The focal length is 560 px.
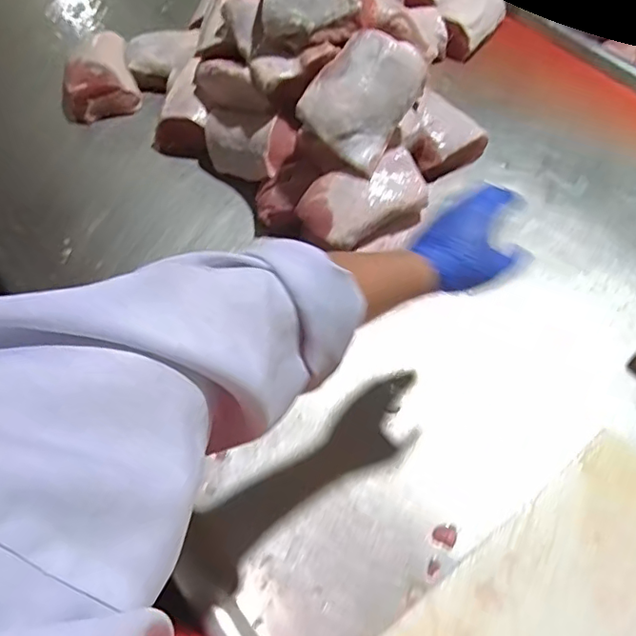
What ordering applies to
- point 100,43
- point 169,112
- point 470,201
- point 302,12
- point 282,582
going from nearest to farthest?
1. point 470,201
2. point 282,582
3. point 302,12
4. point 169,112
5. point 100,43

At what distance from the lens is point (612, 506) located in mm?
485

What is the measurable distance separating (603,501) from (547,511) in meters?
0.05

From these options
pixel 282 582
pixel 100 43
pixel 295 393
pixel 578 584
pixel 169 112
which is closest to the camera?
pixel 295 393

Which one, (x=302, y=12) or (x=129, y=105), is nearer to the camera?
(x=302, y=12)

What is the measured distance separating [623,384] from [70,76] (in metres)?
1.03

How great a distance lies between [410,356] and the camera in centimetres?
75.2

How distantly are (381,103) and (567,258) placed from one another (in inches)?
14.43

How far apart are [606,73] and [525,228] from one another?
0.51 meters

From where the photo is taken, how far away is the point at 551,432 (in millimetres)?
712

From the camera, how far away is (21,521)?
176 millimetres

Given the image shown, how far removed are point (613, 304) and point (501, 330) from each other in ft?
0.56

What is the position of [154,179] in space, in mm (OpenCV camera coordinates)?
(-271, -230, 925)

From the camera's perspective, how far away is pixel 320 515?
0.66 meters

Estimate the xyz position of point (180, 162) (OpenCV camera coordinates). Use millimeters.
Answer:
(-232, -263, 942)

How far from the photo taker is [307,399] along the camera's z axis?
72.4cm

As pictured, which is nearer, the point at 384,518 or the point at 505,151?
the point at 384,518

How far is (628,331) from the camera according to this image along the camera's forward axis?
0.78 m

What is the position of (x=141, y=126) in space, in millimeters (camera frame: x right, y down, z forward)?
(-315, -342, 993)

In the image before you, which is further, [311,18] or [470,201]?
[311,18]

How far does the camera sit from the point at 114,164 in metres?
0.95

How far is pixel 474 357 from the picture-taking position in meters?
0.77

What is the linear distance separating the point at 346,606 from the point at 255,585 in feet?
0.34
